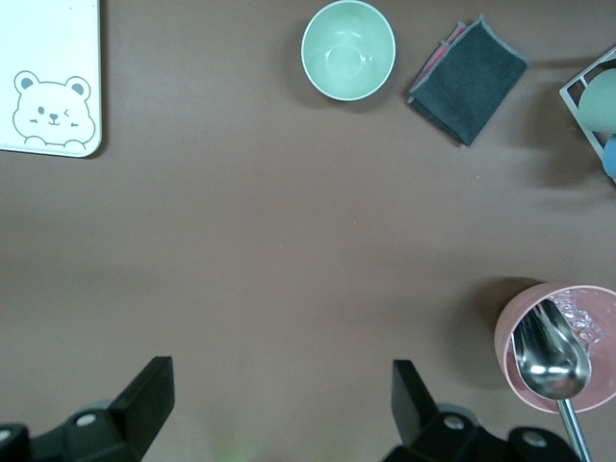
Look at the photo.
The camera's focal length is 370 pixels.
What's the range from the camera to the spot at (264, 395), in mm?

616 mm

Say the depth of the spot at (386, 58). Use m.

0.477 m

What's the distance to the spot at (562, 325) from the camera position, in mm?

532 mm

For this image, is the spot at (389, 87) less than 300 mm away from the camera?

no

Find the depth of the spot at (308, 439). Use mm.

632 mm

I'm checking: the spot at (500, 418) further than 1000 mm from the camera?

no

